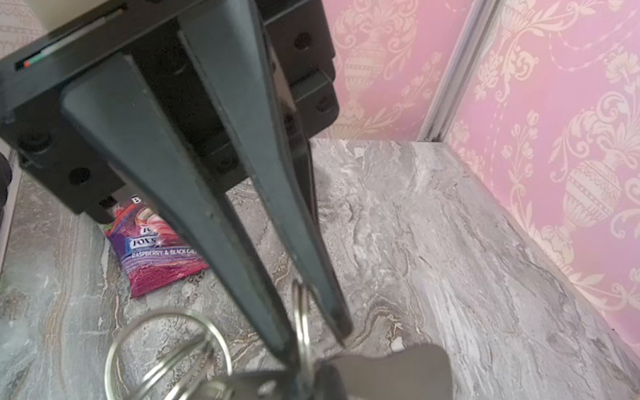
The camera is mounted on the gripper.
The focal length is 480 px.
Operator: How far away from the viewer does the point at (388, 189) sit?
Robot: approx. 773mm
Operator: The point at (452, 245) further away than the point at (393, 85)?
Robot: no
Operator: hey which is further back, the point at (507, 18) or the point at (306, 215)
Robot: the point at (507, 18)
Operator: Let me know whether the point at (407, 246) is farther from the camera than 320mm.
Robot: yes
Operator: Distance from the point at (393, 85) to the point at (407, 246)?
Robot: approx. 349mm
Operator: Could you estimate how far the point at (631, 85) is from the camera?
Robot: approx. 646mm
